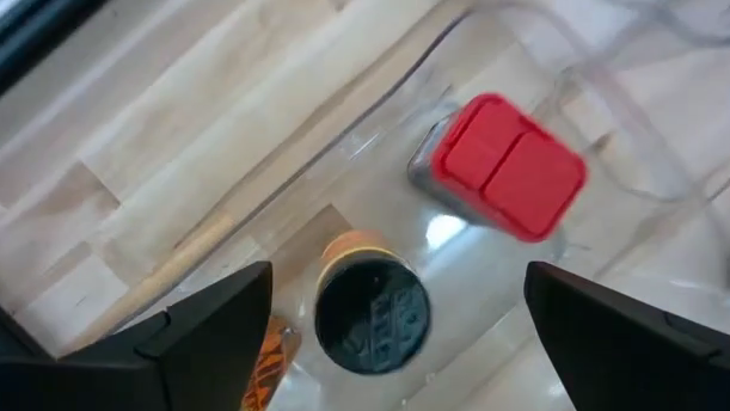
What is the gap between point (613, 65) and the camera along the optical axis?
26.0 cm

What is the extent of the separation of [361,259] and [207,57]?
18.2 cm

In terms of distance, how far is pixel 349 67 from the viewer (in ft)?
0.82

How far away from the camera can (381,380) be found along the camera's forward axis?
0.26 meters

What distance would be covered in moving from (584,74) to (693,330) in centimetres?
24.0

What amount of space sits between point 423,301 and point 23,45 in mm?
276

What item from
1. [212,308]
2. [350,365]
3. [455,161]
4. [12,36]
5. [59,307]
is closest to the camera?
[212,308]

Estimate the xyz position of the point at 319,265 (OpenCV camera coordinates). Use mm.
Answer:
(-30, 40, 256)

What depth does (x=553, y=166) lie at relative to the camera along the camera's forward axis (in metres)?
0.17

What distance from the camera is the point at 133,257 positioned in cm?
25.0

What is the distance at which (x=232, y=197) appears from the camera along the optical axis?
0.25 m

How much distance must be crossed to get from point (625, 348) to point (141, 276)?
0.872 feet

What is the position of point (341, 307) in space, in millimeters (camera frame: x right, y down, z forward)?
(-9, 38, 142)

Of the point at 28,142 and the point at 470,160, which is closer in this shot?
the point at 470,160

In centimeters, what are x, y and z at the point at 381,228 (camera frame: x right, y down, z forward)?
(1.1, 1.5, 25.7)

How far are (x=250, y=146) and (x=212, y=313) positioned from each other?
0.19 m

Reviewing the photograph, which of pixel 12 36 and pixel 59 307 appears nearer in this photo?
pixel 12 36

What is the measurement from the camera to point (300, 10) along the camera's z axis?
0.25m

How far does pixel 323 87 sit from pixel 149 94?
0.11 meters

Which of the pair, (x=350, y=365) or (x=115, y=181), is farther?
(x=115, y=181)

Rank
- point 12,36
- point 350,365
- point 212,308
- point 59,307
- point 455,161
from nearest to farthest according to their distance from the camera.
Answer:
point 212,308 < point 350,365 < point 455,161 < point 12,36 < point 59,307

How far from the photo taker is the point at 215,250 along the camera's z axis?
0.828ft

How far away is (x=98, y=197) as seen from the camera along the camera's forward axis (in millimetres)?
247
